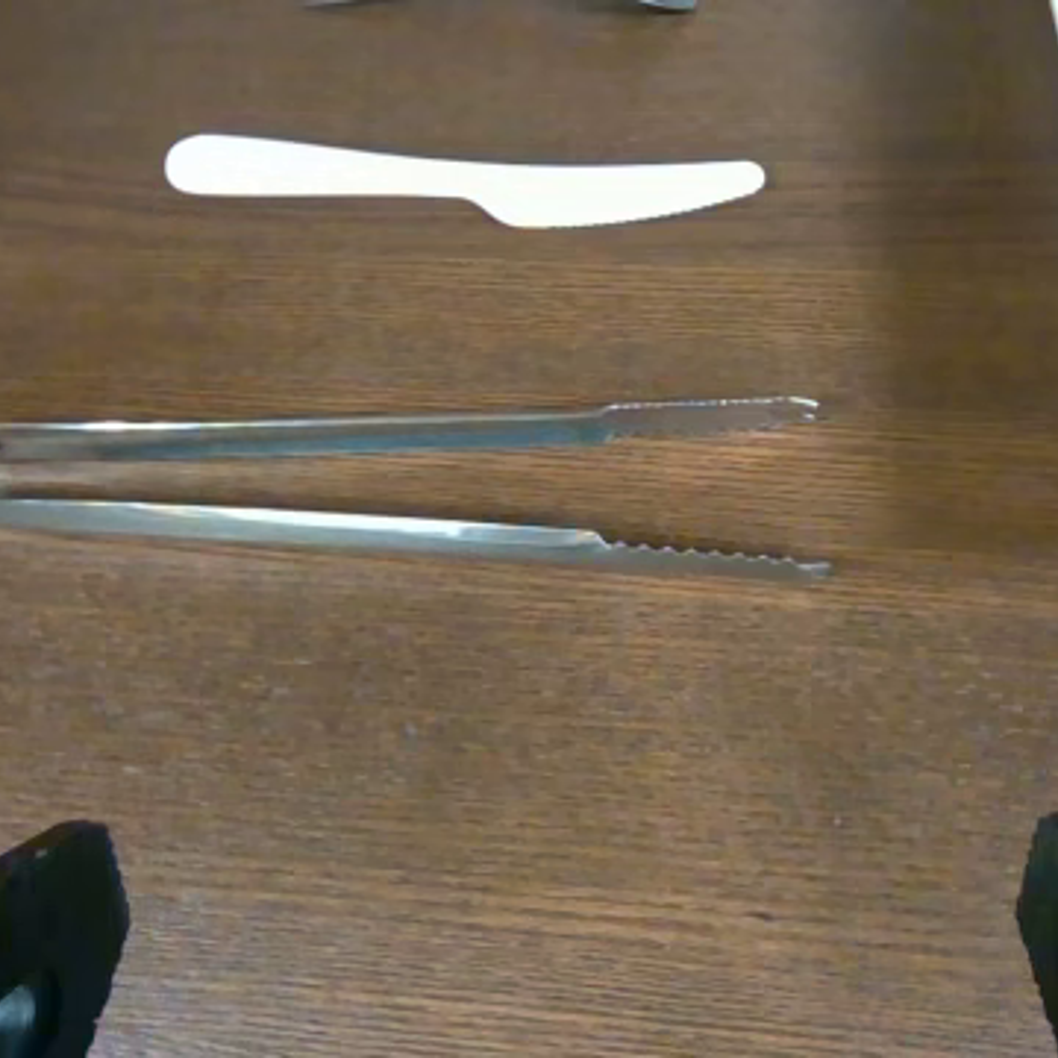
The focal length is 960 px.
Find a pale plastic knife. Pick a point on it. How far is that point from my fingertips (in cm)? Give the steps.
Where the fingertips would meet: pixel (571, 869), depth ≈ 9.5 cm
Pale plastic knife: pixel (539, 195), depth ≈ 26.7 cm
Ahead = object depth − fingertip depth = 26.7 − 9.5 = 17.2 cm
Right of the fingertips ≈ -1.1 cm
Down from the fingertips ≈ -12.8 cm
Total distance = √(ahead² + right² + down²) = √(17.2² + (-1.1)² + (-12.8)²) = 21.5 cm
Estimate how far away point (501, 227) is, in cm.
26.3
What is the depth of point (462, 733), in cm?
20.0
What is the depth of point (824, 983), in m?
0.173
